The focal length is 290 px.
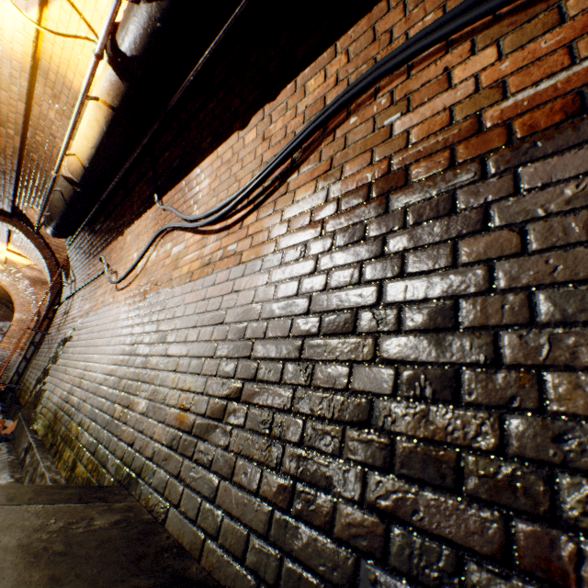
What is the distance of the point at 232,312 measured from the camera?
5.19 feet

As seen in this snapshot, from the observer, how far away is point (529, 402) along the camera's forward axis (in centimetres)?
61

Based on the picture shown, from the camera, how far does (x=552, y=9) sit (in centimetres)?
91

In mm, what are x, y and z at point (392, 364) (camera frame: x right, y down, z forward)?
(285, 203, 850)

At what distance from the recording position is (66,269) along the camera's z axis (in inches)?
310

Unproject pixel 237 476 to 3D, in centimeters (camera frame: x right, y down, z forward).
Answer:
(-21, 68, 109)

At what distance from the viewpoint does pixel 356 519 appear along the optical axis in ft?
2.46

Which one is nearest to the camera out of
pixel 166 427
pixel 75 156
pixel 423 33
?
pixel 423 33

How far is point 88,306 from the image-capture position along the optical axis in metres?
4.84

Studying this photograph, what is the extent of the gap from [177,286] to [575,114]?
231 cm

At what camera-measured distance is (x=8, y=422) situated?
187 inches

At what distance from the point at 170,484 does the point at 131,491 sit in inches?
15.9

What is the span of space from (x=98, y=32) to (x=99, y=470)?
4.07m

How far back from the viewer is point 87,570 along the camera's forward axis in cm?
89

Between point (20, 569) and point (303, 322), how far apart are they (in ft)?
3.62

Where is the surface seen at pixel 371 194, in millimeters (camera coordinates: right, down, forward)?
(312, -400, 1181)

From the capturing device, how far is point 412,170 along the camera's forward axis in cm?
108

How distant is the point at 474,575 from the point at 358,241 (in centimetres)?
94

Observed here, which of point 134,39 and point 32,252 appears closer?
point 134,39

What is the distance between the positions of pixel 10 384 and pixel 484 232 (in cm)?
934

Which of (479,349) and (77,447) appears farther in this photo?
(77,447)

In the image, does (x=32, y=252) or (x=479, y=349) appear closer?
(x=479, y=349)

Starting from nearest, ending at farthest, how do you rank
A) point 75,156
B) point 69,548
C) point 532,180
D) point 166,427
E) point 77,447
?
point 532,180 → point 69,548 → point 166,427 → point 77,447 → point 75,156
